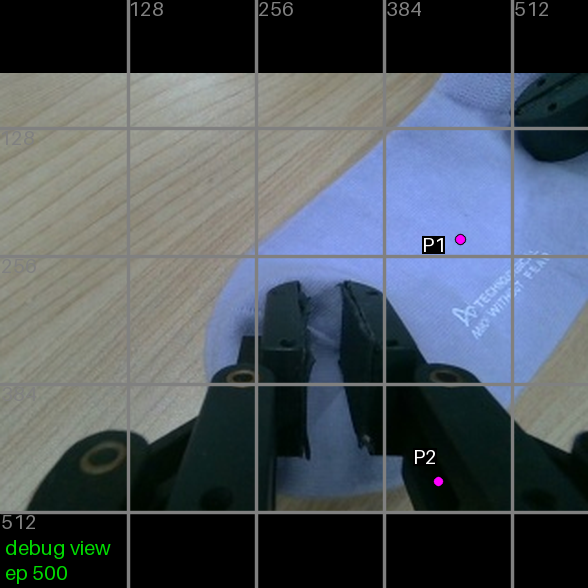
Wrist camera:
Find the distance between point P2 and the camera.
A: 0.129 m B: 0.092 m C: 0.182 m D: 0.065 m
D
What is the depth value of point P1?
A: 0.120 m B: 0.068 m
A
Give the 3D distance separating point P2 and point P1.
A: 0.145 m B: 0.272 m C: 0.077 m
C
